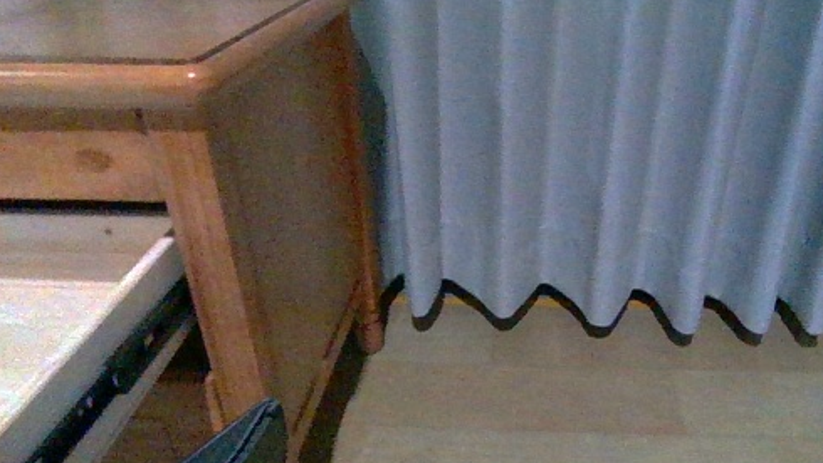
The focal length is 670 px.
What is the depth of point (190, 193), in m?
0.436
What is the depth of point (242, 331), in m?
0.493
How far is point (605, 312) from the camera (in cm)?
99.7
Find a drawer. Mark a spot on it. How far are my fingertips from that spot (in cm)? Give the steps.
Where the fingertips would meet: pixel (551, 424), depth ~ 10.0 cm
Drawer: pixel (19, 153), depth ~ 43.7 cm
Ahead = object depth - fingertip depth = 43.7 - 10.0 = 33.7 cm
Right of the fingertips ~ -32.4 cm
Down from the fingertips ~ -10.3 cm
Straight-line distance = sqrt(ahead**2 + right**2 + down**2) = sqrt(33.7**2 + (-32.4)**2 + (-10.3)**2) = 47.9 cm
